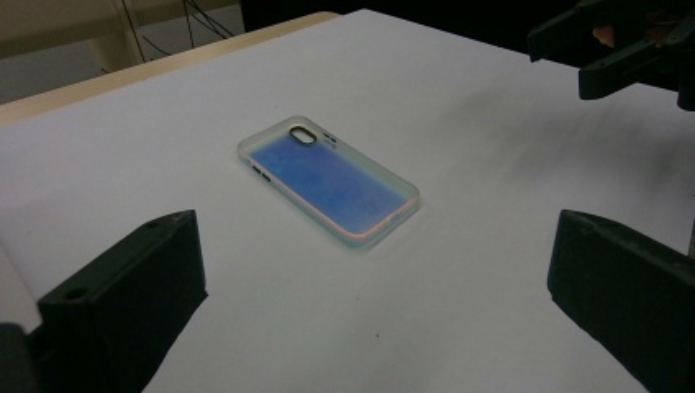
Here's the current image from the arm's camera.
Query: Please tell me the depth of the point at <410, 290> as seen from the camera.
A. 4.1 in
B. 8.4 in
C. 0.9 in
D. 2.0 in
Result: B
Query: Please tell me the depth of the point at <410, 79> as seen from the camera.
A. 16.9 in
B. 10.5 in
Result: A
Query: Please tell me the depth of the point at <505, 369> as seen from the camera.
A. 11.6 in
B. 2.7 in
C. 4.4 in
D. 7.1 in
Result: D
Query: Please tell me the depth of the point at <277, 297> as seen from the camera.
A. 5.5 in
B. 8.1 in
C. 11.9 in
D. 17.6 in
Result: B
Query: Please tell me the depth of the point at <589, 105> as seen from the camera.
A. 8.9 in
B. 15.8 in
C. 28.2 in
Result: B
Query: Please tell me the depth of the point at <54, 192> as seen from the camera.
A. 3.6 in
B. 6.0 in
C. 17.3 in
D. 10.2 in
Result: D
